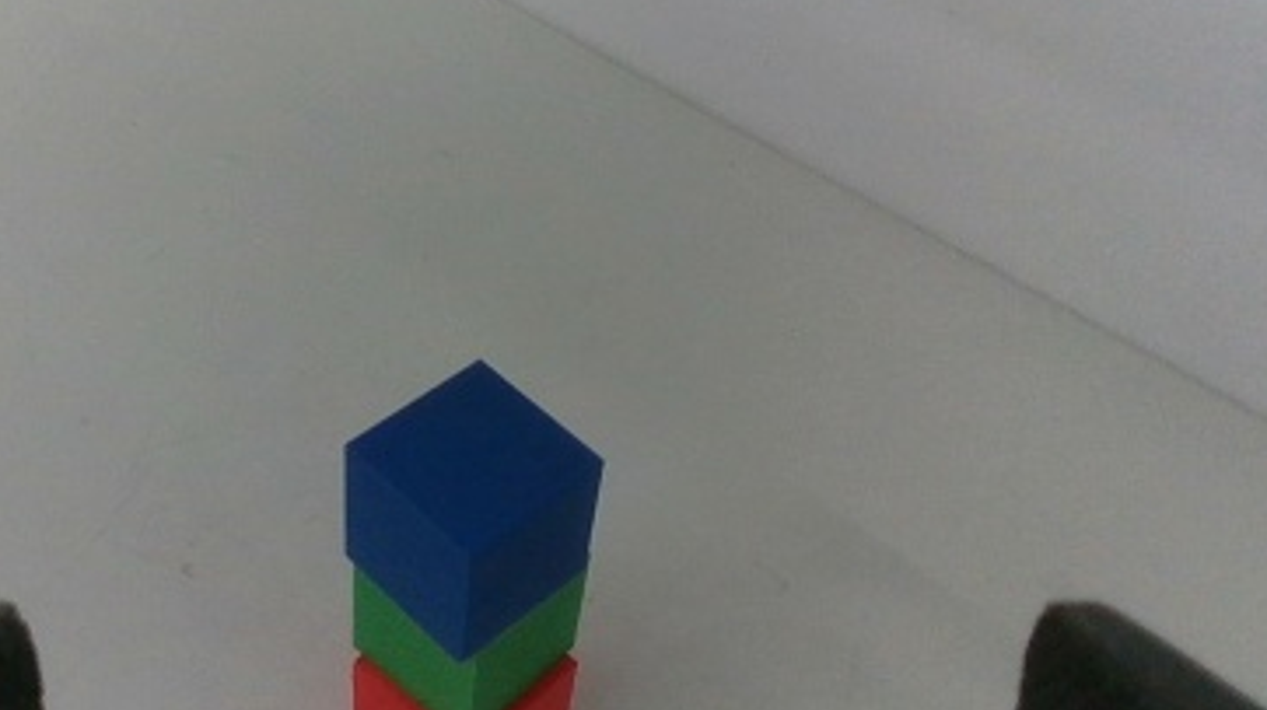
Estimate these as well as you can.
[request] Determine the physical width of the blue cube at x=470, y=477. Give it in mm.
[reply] 66 millimeters
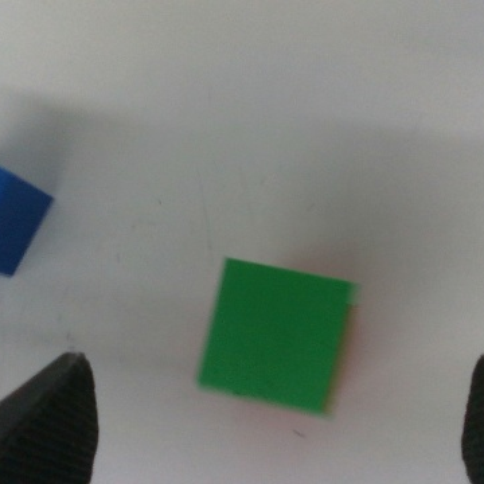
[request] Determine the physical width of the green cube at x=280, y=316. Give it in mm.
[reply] 47 millimeters
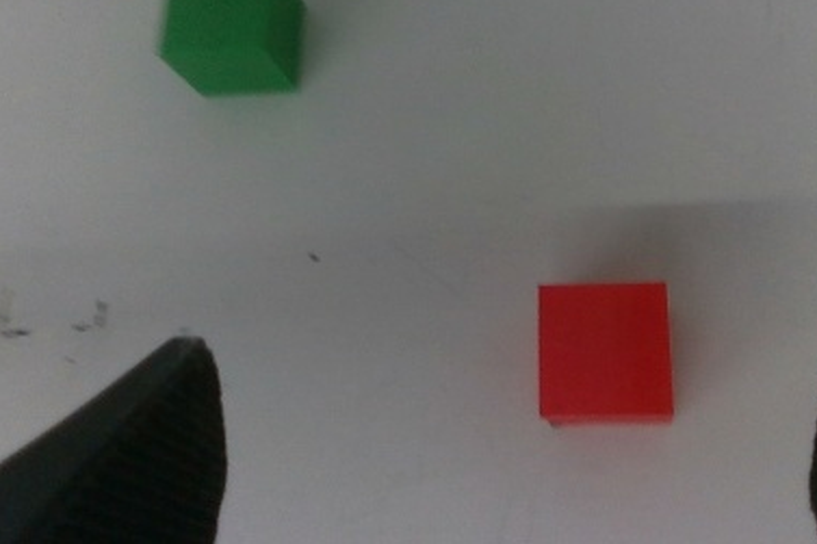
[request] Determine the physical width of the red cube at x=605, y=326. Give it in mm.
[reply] 48 millimeters
